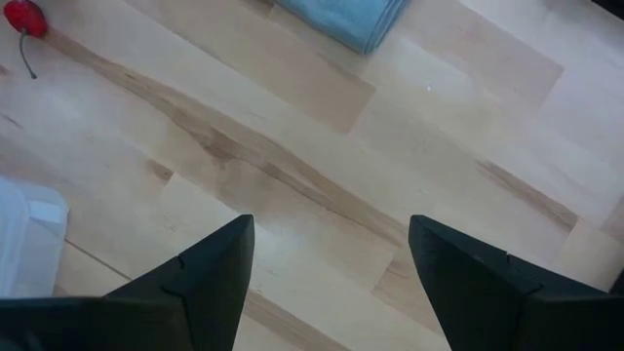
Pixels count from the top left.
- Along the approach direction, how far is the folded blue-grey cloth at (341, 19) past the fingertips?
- 15 centimetres or so.
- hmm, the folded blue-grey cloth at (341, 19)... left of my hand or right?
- Right for the folded blue-grey cloth at (341, 19).
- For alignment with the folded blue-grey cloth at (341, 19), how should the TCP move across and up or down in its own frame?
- The gripper should go 1 centimetre right and 8 centimetres up.
